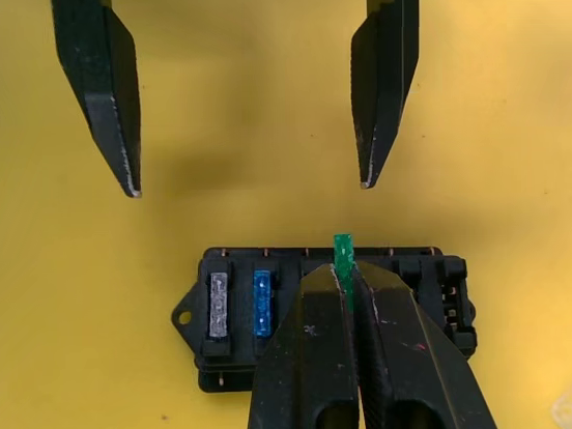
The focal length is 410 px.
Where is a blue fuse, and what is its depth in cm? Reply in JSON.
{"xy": [262, 276], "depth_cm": 12.3}
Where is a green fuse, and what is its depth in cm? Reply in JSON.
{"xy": [343, 245], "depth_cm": 10.0}
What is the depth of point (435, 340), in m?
0.07
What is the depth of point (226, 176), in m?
0.15
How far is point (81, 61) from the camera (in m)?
0.11
